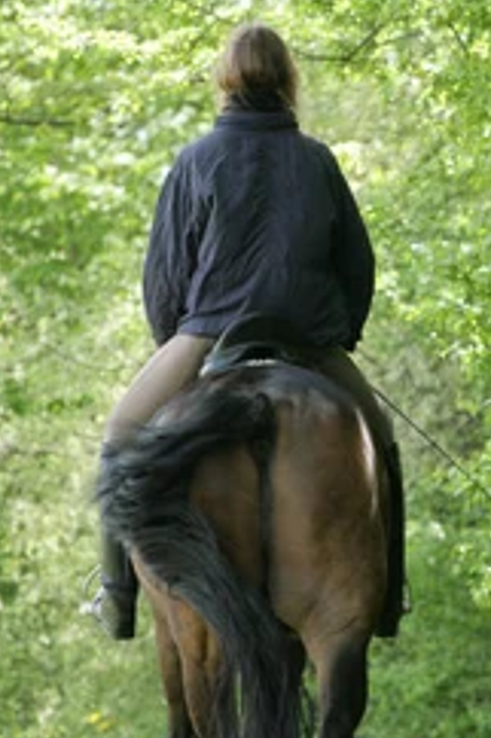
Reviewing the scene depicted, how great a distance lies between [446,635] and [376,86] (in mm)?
6152

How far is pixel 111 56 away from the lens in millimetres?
42789

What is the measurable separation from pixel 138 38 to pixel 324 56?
26.4ft

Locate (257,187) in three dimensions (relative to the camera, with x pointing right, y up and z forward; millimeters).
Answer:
(38, 563, 15900)

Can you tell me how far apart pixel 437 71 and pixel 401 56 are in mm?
3624

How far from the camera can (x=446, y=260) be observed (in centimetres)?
2431

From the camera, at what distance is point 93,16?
4204 cm

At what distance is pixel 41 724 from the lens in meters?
34.8

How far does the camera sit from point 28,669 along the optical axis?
36372 millimetres

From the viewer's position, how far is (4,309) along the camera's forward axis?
41.1 meters

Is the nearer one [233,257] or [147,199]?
[233,257]

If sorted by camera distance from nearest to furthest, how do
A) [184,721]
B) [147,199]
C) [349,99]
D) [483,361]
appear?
[184,721] → [483,361] → [349,99] → [147,199]

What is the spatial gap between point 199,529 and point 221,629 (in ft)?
0.98

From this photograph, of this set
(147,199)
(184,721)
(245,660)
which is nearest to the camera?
(245,660)

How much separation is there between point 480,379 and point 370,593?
32.1ft

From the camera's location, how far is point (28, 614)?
36.3m

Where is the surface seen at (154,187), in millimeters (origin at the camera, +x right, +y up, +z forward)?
(-787, 1560, 44099)

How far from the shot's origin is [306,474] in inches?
588

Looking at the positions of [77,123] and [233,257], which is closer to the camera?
[233,257]

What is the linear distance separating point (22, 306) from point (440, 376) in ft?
30.4

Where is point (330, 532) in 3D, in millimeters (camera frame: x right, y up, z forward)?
(250, -478, 15014)

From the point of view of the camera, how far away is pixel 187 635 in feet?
50.5

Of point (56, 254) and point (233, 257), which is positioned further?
point (56, 254)
